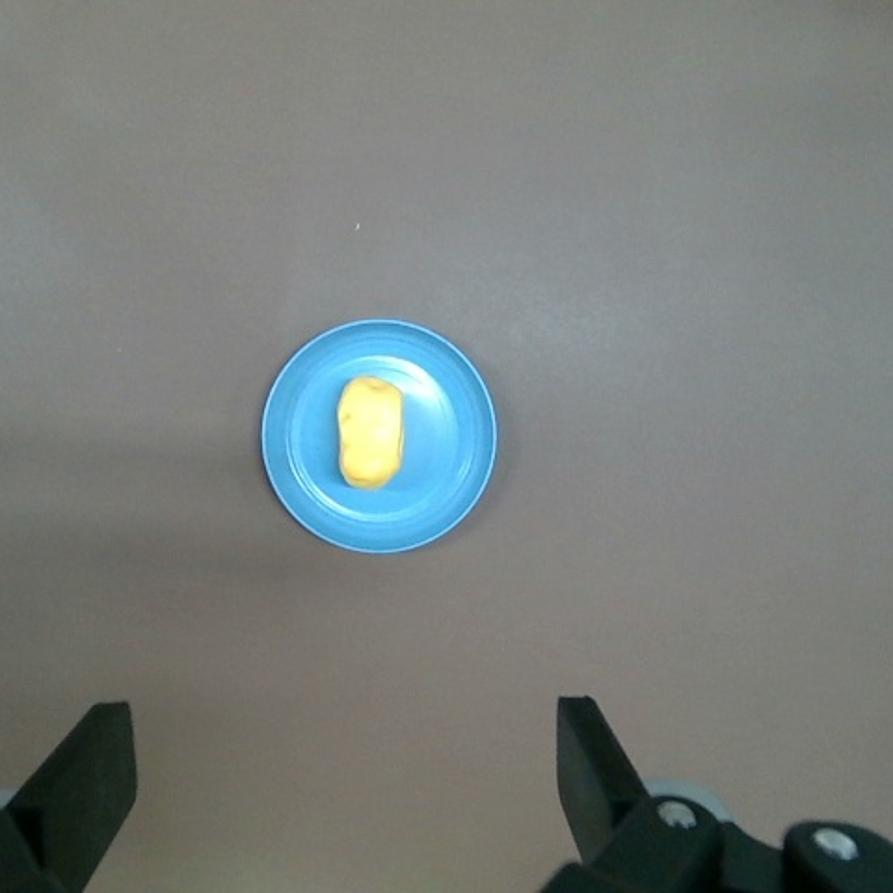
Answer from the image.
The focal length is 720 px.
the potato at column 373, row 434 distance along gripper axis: 41.2 cm.
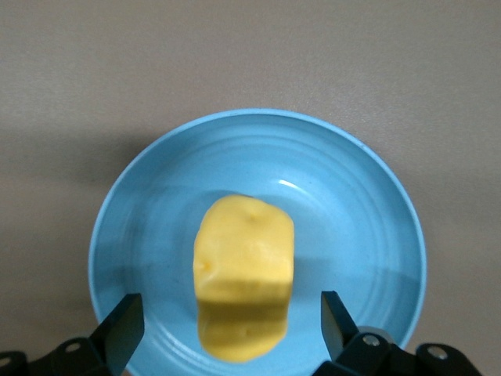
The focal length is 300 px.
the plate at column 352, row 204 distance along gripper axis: 2.2 cm.
